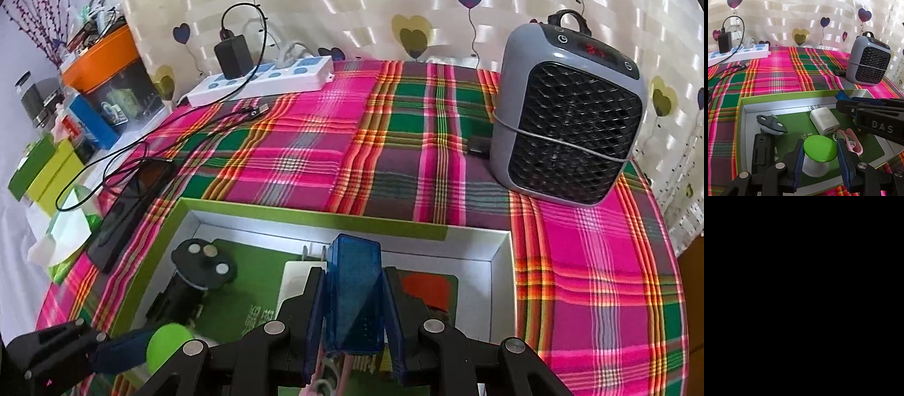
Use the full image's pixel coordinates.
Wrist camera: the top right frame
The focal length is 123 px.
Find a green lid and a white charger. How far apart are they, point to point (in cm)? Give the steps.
Green lid: pixel (820, 151), depth ≈ 10.7 cm
White charger: pixel (825, 121), depth ≈ 17.9 cm
Gap across the image ≈ 2.2 cm
Depth gap = 17.9 − 10.7 = 7.2 cm
Straight-line distance = √(gap across the image² + depth gap²) = √(2.2² + 7.2²) = 7.5 cm
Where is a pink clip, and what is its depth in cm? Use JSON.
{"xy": [851, 142], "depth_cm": 17.0}
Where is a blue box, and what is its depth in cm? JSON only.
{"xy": [842, 95], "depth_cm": 18.4}
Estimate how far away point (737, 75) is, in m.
0.241
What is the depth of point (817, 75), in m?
0.307
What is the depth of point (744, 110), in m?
0.167
